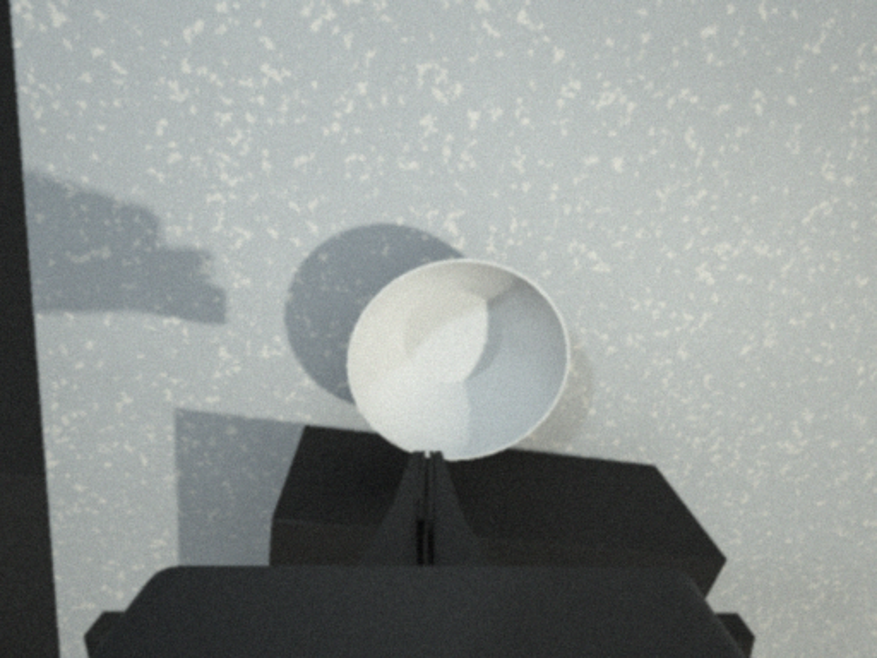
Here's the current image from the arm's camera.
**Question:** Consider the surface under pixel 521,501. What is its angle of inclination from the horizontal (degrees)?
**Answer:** 90°.

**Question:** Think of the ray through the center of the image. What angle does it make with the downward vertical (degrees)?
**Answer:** 22°.

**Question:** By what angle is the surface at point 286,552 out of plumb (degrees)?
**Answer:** 90°.

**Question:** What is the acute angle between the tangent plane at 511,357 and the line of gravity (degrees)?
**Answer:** 41°.

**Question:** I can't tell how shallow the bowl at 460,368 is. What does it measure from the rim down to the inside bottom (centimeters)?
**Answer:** 3.2 centimeters.

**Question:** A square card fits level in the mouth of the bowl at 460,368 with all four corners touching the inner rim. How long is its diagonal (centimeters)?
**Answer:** 9.2 centimeters.

